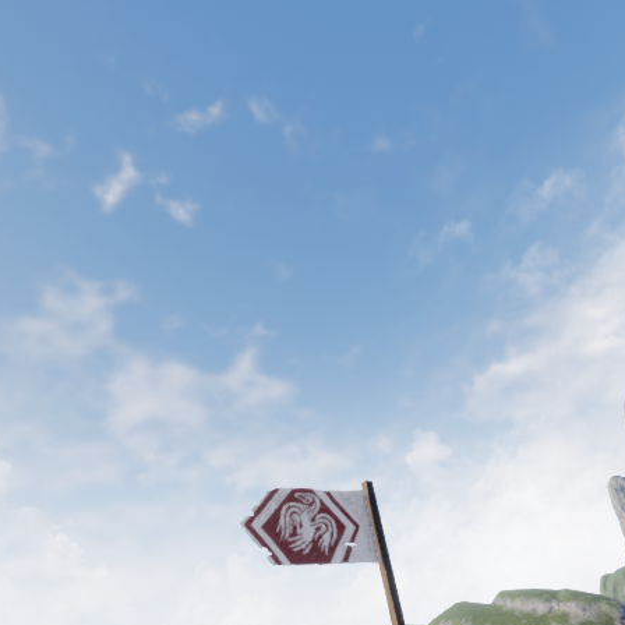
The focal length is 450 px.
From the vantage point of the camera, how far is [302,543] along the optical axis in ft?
26.5

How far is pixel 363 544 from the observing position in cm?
862

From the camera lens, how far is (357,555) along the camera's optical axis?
8.41 meters

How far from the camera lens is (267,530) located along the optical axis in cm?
795

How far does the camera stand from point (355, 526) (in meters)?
8.81

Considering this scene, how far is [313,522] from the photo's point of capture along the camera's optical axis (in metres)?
8.46

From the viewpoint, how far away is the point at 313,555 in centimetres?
802

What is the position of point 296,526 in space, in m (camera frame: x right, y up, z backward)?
(-0.32, -4.29, -8.25)

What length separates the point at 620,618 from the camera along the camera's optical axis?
77.0 meters

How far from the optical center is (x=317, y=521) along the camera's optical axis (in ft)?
28.0
